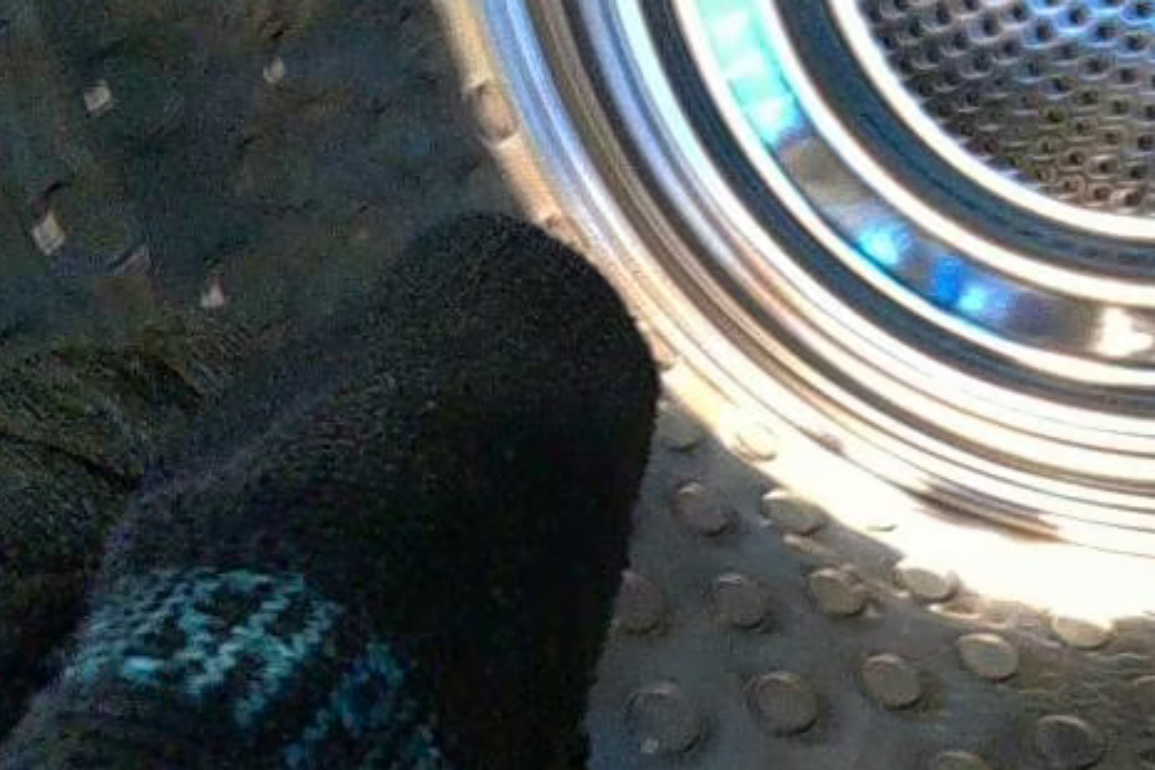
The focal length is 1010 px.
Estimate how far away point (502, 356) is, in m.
0.073
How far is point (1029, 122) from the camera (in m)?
0.448
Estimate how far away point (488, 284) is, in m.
0.079
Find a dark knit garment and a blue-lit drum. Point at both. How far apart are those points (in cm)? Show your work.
Dark knit garment: pixel (299, 711), depth: about 5.6 cm
Blue-lit drum: pixel (1116, 38), depth: about 42.8 cm
Offset in the image plane: about 26.4 cm
Depth offset = 42.8 - 5.6 = 37.2 cm
Distance = sqrt(offset in the image plane^2 + depth offset^2) = sqrt(26.4^2 + 37.2^2) = 45.6 cm
